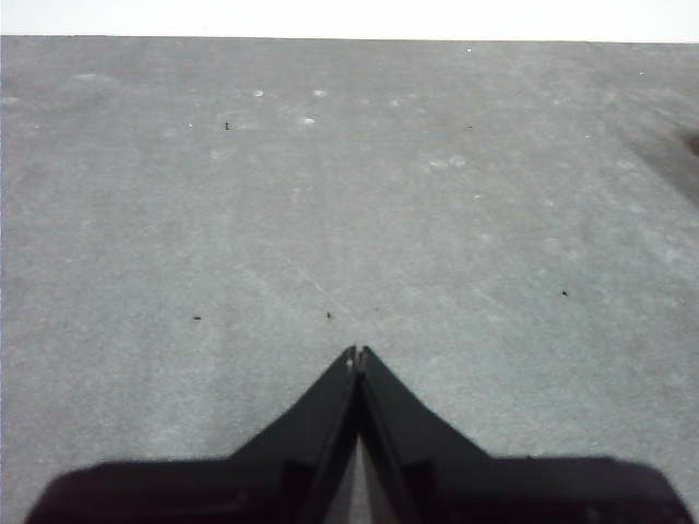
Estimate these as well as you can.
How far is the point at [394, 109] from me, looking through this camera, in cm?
Somewhere near 51.7 cm.
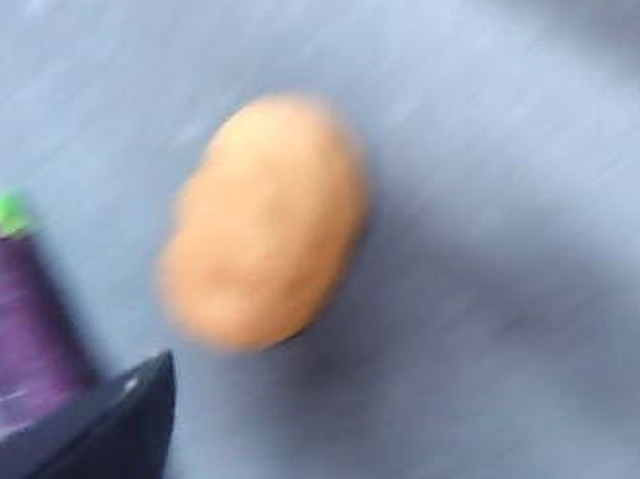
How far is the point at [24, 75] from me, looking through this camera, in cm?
Somewhere near 46.7 cm.
